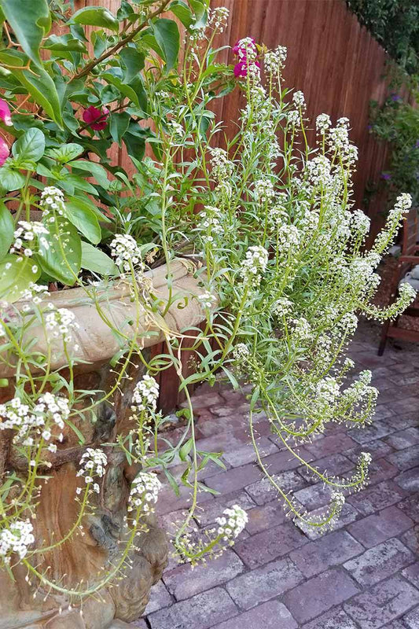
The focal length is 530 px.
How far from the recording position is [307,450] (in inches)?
104

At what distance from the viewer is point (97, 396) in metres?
1.01

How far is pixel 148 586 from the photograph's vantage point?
53.4 inches

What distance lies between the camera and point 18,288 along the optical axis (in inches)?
34.1

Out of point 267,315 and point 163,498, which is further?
point 163,498

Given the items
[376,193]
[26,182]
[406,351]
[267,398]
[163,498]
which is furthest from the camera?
[376,193]

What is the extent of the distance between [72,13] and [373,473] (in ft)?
7.30

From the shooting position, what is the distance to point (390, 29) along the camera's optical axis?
471cm

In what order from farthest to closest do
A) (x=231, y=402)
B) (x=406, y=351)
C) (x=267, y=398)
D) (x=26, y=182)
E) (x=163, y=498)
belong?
(x=406, y=351) → (x=231, y=402) → (x=163, y=498) → (x=267, y=398) → (x=26, y=182)

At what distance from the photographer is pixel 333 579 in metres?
1.88

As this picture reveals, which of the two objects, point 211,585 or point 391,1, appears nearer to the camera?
point 211,585

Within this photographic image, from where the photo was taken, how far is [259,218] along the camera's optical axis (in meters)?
1.35

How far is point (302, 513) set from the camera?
217 cm

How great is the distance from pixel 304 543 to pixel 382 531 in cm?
35

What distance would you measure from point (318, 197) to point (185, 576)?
1.34 m

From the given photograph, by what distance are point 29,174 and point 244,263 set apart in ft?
1.36

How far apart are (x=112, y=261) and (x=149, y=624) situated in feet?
3.97

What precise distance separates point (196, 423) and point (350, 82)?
3069 millimetres

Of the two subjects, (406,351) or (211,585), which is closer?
(211,585)

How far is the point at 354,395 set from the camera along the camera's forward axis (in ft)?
4.16

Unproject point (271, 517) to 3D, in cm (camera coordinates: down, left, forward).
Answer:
(82, -25, 216)

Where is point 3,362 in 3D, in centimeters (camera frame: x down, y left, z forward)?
(7, 32, 82)

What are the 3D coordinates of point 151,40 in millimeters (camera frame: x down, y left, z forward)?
(-531, 113, 1030)
